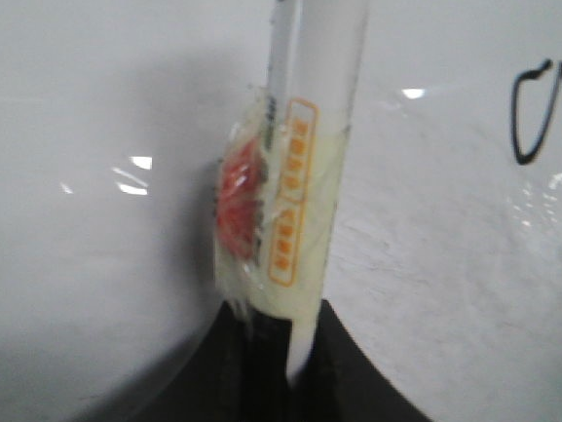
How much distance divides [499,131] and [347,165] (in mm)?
68

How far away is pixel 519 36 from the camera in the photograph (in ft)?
0.590

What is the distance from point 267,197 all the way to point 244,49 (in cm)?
5.8

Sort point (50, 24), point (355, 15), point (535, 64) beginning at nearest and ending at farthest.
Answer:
point (355, 15) → point (50, 24) → point (535, 64)

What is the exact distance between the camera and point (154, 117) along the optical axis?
125mm

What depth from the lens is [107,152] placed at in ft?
0.393

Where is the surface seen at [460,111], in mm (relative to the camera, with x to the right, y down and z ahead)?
(64, -35, 172)

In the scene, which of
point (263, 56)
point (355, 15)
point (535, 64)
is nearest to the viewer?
point (355, 15)

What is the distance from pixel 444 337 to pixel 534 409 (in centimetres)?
6.7

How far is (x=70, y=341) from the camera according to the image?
0.399 feet

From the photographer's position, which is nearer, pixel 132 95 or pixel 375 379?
pixel 375 379

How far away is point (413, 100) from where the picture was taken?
0.162 m

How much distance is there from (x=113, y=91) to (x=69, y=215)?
0.033 m

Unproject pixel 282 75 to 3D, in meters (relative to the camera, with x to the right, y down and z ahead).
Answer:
(0.000, -0.024, 0.084)

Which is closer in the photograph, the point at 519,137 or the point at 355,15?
the point at 355,15

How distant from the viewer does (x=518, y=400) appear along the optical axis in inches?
8.17

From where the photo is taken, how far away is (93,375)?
12.6 centimetres

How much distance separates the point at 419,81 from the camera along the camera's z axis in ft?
0.532

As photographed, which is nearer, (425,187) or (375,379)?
(375,379)

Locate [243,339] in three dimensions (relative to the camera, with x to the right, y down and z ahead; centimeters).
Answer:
(-0.7, 2.5, 9.4)

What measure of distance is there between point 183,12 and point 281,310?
0.081m

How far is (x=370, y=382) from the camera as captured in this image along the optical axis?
81 millimetres

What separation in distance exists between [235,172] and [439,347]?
11.6 cm
